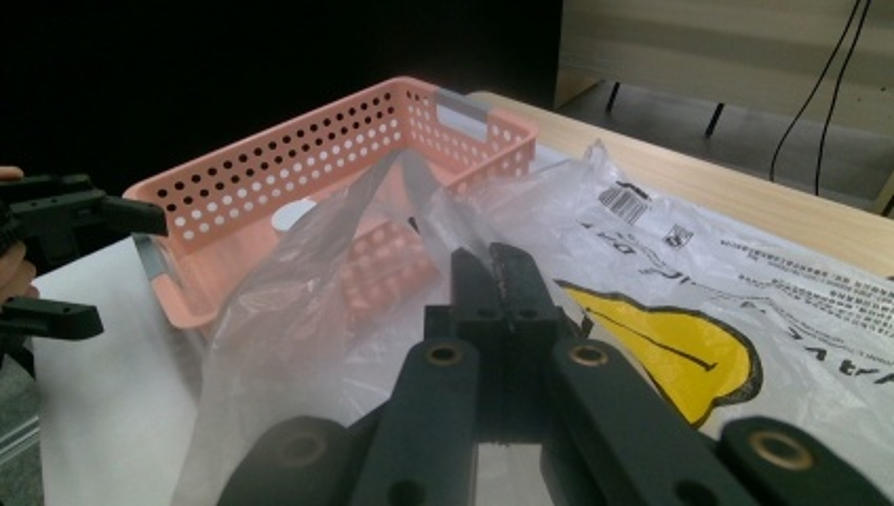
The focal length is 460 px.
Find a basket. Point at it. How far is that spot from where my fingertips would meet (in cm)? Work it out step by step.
Where the fingertips would meet: pixel (482, 287), depth ≈ 11.2 cm
Basket: pixel (222, 195), depth ≈ 42.3 cm
Forward = object depth - fingertip depth = 42.3 - 11.2 = 31.1 cm
Right of the fingertips ≈ -21.6 cm
Down from the fingertips ≈ -6.3 cm
Distance = √(forward² + right² + down²) = √(31.1² + (-21.6)² + (-6.3)²) = 38.4 cm
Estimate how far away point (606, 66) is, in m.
1.582
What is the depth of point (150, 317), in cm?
38.2
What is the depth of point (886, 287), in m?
0.262
